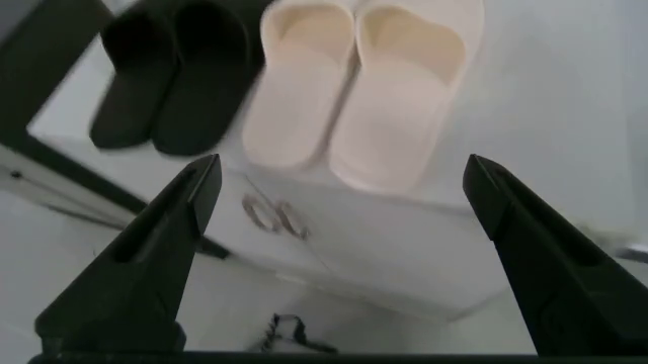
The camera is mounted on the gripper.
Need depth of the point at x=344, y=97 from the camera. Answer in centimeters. 34.6 cm
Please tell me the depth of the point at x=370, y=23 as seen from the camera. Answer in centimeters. 32.7 cm
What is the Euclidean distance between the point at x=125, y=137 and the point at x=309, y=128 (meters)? 0.209 m
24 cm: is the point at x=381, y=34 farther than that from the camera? yes
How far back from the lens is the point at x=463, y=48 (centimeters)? 31.8 cm
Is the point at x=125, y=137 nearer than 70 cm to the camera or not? yes
